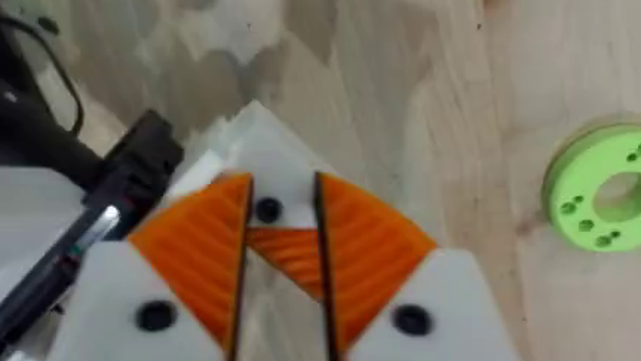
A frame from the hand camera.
* **farther one between the spot at pixel (278,155) and the spot at pixel (52,85):** spot at pixel (52,85)
* **greater camera distance (the spot at pixel (54,88), the spot at pixel (579,311)):** spot at pixel (579,311)
* **proximity winner the spot at pixel (497,24) vs the spot at pixel (607,300):** spot at pixel (497,24)
